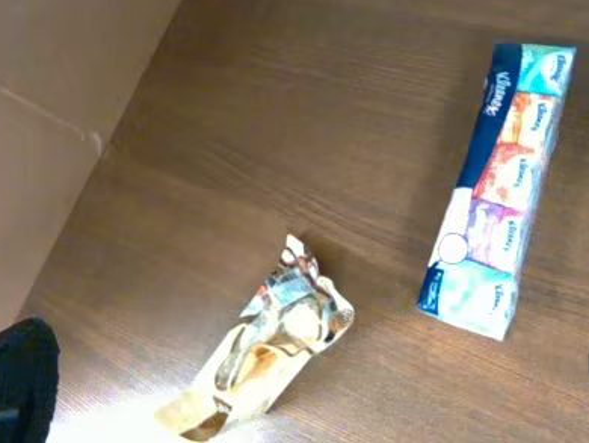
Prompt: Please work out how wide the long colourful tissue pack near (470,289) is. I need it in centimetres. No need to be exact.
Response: around 7 centimetres

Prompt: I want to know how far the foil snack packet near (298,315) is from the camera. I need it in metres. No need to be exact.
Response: around 0.45 metres

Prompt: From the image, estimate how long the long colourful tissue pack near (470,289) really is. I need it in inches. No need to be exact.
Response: around 10 inches

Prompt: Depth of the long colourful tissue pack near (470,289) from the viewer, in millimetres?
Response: around 401 millimetres

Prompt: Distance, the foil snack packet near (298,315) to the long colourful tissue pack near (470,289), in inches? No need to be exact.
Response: around 6 inches

